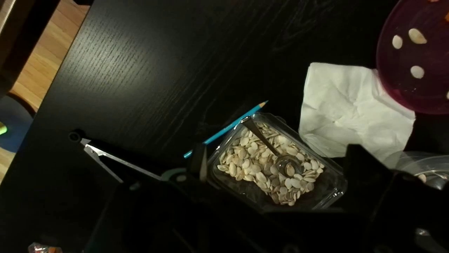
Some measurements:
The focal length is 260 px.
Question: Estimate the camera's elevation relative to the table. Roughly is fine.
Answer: 392 millimeters

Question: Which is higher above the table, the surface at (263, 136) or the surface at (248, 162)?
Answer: the surface at (263, 136)

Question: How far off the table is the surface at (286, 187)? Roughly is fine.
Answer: 31 millimeters

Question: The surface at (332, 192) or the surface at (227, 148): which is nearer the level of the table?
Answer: the surface at (227, 148)

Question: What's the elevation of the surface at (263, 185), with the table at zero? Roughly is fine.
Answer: 37 millimeters

